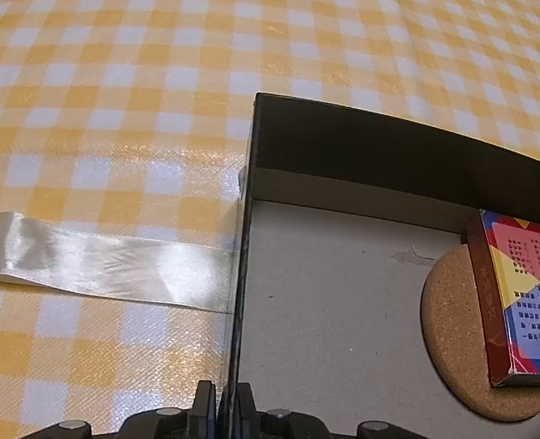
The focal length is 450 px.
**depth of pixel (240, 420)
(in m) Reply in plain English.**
In camera coordinates, pixel (240, 420) has a depth of 0.106 m.

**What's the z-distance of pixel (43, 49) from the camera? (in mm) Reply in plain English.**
The z-distance from the camera to pixel (43, 49) is 258 mm.

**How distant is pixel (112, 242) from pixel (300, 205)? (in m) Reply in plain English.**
The distance of pixel (300, 205) from pixel (112, 242) is about 0.093 m.

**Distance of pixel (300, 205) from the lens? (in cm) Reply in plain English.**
From where the picture was taken, pixel (300, 205) is about 22.3 cm away.

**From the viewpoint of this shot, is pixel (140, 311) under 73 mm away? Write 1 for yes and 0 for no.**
0

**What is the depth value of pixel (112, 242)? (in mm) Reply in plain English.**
The estimated depth of pixel (112, 242) from the camera is 197 mm.

